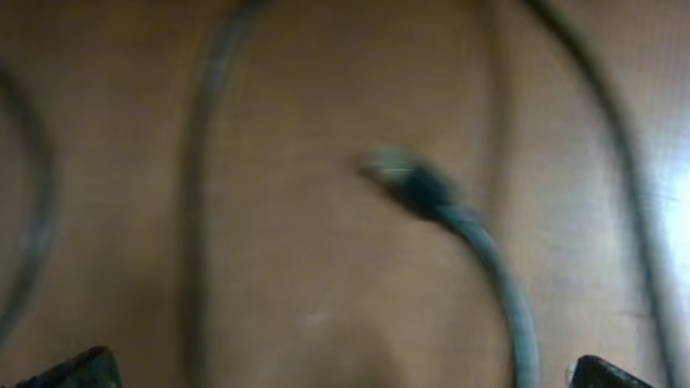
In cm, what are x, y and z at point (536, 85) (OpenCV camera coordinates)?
(7.1, -4.0, 17.7)

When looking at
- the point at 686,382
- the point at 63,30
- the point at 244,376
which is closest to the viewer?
the point at 686,382

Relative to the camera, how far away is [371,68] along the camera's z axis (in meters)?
0.19

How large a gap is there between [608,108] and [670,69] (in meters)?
0.02

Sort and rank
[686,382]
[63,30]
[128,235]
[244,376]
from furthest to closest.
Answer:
[63,30], [128,235], [244,376], [686,382]

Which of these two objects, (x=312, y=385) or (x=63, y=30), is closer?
(x=312, y=385)

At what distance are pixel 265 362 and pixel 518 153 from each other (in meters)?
0.12

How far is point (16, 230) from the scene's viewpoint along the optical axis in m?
0.23

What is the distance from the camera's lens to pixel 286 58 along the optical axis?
0.20m

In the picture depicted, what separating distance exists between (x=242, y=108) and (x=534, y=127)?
118 mm

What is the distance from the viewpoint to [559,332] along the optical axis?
0.16 m

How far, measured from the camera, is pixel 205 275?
198mm

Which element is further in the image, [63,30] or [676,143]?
[63,30]

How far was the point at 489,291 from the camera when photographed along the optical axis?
0.557 ft

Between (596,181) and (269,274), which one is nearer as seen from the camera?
(596,181)

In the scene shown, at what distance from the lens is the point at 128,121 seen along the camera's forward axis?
219 mm

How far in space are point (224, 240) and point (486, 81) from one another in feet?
0.40

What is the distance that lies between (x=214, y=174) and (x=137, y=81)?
0.06 meters

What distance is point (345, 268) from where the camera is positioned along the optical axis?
184 mm

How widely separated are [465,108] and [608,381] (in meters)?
0.12

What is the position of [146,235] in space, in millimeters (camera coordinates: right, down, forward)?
(-86, 18, 208)

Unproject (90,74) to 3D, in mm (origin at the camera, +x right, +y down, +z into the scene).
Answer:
(-121, -57, 229)

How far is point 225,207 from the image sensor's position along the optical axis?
7.88 inches
